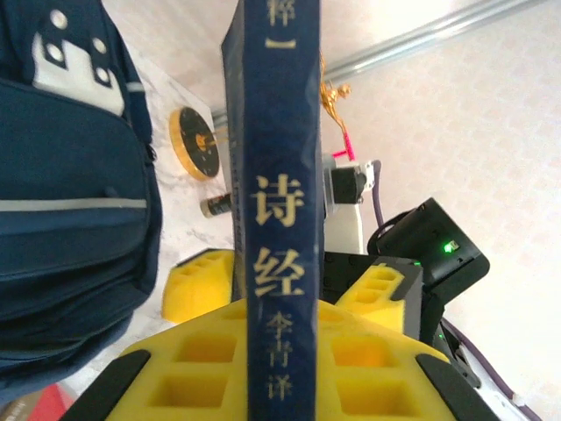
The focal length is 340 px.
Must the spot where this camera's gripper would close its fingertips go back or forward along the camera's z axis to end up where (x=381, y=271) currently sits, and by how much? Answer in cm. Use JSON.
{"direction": "forward", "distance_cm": 7.8}

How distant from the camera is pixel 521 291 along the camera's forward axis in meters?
0.633

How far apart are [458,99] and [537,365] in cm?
53.1

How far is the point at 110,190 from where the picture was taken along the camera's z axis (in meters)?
0.361

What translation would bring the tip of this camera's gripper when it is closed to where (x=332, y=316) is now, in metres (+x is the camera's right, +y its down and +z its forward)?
(0.011, -0.005, -0.016)

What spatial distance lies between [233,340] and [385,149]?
751 mm

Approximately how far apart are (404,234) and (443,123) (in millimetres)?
565

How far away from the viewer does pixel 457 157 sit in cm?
70.9

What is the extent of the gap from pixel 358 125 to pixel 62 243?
655mm

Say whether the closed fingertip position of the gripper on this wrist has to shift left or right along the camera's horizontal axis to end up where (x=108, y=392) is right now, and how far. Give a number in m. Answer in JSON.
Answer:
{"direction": "left", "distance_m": 0.028}

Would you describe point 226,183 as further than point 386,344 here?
Yes

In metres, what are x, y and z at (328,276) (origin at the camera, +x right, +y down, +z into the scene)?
(0.031, 0.043, 0.216)

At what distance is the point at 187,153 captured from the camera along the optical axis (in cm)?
64.6

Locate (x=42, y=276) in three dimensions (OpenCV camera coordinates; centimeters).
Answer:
(-19.1, 5.5, 27.4)

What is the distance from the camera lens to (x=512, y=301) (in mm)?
636

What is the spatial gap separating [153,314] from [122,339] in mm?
65

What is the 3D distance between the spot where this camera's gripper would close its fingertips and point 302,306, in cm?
5.0

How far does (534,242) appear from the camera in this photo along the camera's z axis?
0.640 meters

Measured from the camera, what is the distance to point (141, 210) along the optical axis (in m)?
0.399

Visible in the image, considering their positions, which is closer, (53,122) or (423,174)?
(53,122)

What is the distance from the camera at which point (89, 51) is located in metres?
0.388

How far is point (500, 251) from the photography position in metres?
0.657

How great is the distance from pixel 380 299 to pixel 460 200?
0.643 meters

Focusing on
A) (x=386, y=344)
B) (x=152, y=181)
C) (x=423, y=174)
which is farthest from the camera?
(x=423, y=174)

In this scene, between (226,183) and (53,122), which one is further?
(226,183)

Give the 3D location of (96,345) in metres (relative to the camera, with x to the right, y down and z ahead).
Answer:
(-0.159, 0.118, 0.295)

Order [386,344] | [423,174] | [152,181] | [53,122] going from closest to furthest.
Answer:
[386,344] < [53,122] < [152,181] < [423,174]
